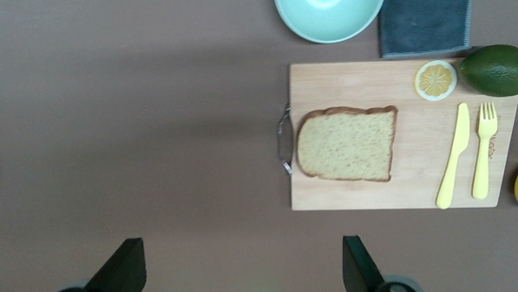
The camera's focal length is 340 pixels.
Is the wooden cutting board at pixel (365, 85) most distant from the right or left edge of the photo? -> left
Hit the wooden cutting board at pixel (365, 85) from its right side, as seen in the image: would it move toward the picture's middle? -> yes
